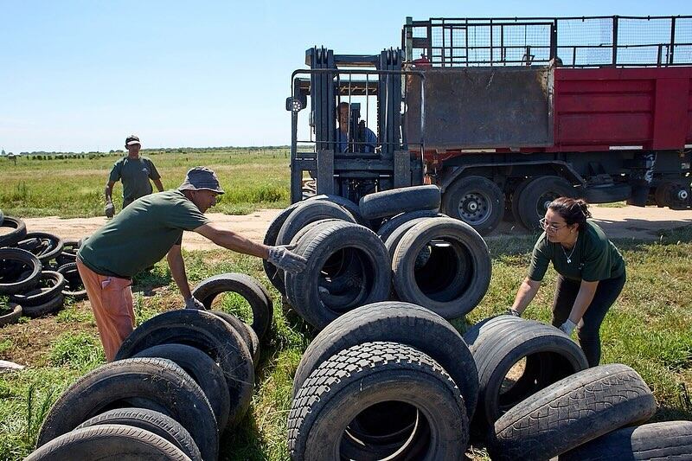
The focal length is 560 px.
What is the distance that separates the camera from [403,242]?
5.69m

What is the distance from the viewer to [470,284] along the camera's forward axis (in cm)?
591

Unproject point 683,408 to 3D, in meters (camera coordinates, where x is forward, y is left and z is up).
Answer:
(4.19, -2.54, -1.34)

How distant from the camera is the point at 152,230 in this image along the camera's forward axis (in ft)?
13.5

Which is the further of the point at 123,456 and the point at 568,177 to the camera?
the point at 568,177

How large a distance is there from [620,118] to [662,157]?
1.50m

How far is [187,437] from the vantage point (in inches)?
113

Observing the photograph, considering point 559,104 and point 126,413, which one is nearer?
point 126,413

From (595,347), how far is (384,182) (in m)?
4.48

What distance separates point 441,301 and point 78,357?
3.64 meters

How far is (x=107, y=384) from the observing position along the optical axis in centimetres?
307

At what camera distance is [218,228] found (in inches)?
153

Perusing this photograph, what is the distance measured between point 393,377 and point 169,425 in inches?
46.5

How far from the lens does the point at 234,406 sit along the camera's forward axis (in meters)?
3.76

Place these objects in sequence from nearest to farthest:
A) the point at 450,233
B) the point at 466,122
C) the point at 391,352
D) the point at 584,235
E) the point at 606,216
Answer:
the point at 391,352 → the point at 584,235 → the point at 450,233 → the point at 466,122 → the point at 606,216

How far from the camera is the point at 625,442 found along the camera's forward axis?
296 cm

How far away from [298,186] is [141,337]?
4.86 m

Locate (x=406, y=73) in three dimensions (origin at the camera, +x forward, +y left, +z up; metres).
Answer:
(7.91, -0.87, 2.24)

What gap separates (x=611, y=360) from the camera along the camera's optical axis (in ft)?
16.2

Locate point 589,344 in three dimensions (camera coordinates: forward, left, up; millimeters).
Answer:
(4375, -1913, -897)

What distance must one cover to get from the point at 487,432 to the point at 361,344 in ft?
3.81

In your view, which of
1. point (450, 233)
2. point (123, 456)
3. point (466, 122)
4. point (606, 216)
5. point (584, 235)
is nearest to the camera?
point (123, 456)

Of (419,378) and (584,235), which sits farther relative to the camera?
(584,235)
